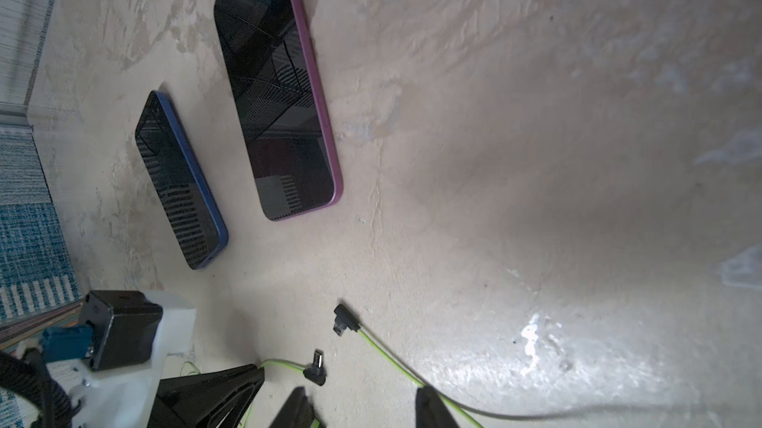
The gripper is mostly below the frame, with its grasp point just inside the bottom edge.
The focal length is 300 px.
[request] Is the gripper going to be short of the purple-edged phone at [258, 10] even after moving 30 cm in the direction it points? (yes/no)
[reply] No.
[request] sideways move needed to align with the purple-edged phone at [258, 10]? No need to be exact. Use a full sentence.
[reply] Measured left/right from the fingertips, the purple-edged phone at [258, 10] sits 7 cm to the left.
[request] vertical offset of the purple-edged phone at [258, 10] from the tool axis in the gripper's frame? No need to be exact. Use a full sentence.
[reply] Measured in the wrist cam image, the purple-edged phone at [258, 10]'s vertical distance from the end effector's aim line is 13 cm up.
